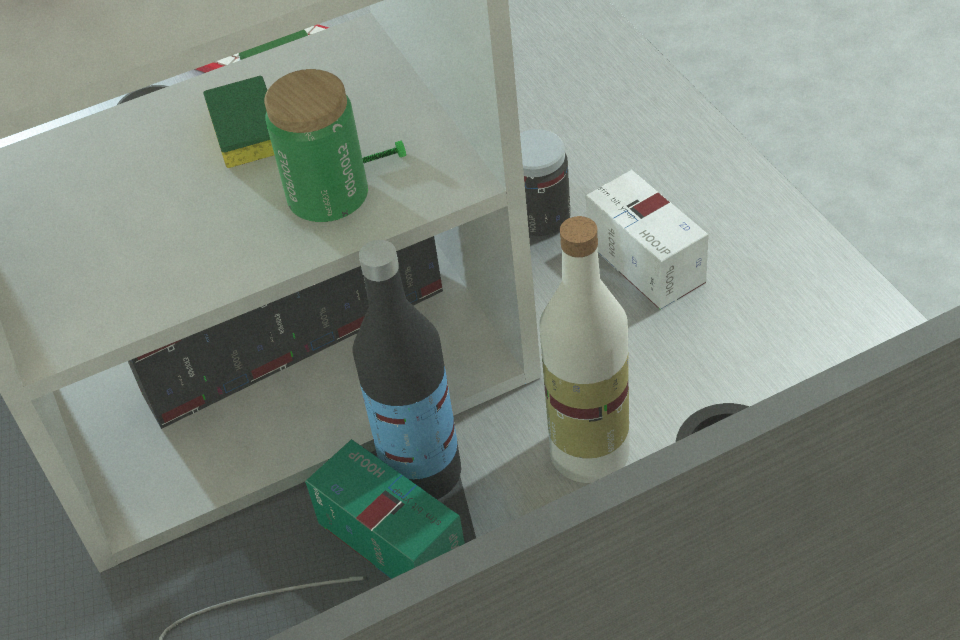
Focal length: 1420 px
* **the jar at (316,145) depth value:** 1.1 m
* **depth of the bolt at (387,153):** 1.2 m
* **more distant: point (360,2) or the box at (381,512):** the box at (381,512)
